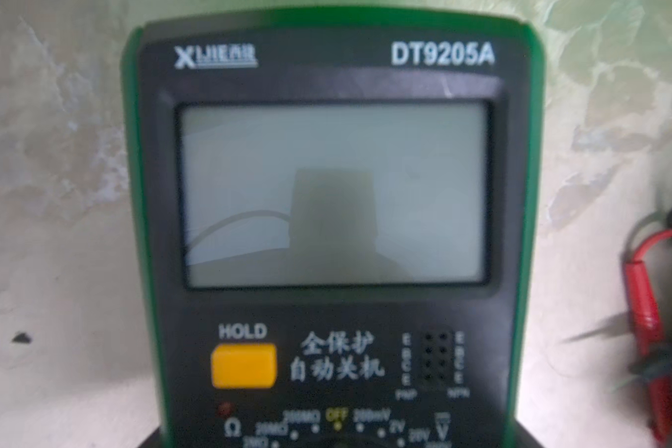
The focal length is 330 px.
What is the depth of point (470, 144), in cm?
6.5
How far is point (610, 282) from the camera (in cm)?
13.0
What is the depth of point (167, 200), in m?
0.064
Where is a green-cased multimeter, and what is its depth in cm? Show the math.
Pixel: (332, 137)
Endpoints: (142, 275), (528, 275)
Size in pixels = 528 - 142 = 386 px
Real size ≈ 7.8 cm
Depth = focal length × real size / size in pixels = 330 × 7.8 / 386 = 6.7 cm
